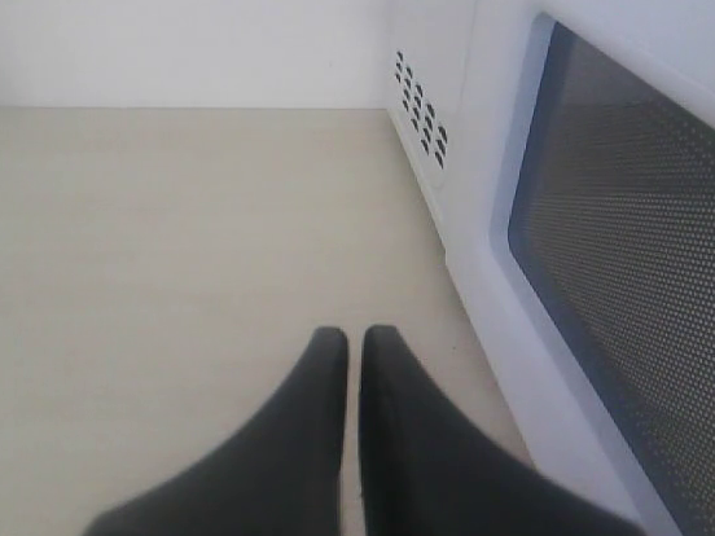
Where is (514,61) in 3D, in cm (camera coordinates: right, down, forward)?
(7.4, -9.7, 29.5)

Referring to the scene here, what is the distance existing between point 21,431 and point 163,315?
0.096m

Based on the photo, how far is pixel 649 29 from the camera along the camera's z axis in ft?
0.627

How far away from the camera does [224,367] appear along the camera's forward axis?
351 mm

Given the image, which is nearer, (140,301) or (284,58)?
(140,301)

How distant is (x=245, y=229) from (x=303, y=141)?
0.496ft

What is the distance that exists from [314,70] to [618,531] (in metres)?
0.589

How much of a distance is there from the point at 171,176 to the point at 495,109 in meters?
0.293

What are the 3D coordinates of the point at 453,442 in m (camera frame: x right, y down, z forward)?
(0.011, 0.020, 0.077)

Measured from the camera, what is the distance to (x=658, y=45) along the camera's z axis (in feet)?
0.615

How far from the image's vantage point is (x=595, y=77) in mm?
240

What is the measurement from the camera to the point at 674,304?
0.208 meters

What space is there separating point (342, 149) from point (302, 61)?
0.331 ft

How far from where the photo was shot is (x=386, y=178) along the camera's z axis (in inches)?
20.86

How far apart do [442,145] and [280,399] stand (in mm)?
358

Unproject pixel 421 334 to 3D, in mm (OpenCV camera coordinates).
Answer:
(38, 39, 377)

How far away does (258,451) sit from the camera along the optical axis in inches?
2.88

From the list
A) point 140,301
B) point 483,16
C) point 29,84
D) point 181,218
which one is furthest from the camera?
point 29,84

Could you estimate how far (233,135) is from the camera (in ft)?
1.913

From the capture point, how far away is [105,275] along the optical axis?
1.347 ft

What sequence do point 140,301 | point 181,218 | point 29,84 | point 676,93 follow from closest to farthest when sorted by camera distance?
1. point 676,93
2. point 140,301
3. point 181,218
4. point 29,84

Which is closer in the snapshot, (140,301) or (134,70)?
(140,301)

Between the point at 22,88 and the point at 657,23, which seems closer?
the point at 657,23
